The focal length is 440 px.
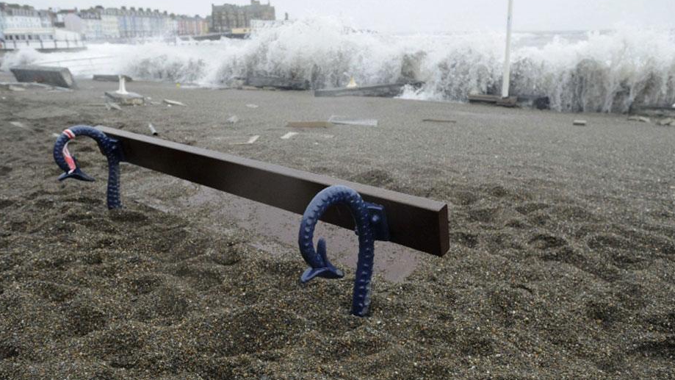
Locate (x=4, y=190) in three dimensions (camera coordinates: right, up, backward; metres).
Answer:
(-2.70, -0.01, -3.64)

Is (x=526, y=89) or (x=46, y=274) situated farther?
(x=526, y=89)

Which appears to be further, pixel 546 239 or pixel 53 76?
pixel 53 76

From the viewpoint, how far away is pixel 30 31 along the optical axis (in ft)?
243

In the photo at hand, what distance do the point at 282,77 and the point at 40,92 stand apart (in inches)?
314

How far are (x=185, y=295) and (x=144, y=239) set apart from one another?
87cm

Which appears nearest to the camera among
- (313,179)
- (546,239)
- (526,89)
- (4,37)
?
(313,179)

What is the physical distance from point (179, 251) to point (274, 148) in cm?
298

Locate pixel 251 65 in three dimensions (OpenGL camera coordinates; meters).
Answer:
(-3.68, 5.32, -19.07)

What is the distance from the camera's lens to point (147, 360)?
1.69 m

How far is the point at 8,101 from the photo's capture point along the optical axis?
8.98 metres

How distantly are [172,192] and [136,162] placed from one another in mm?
825

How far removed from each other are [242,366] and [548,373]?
3.73ft

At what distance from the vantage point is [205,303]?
6.81 feet

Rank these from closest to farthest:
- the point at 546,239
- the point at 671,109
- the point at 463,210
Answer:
the point at 546,239
the point at 463,210
the point at 671,109

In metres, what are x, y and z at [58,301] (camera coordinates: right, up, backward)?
(-1.29, -0.52, -2.07)

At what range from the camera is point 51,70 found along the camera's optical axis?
14508 mm

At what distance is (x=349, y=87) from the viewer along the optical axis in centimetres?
1371

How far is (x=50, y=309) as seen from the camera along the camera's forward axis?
2.00m

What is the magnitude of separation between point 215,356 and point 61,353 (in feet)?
1.92

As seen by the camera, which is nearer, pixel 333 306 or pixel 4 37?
pixel 333 306

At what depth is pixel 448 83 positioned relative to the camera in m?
14.6

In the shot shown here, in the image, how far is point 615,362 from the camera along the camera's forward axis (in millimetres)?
1716
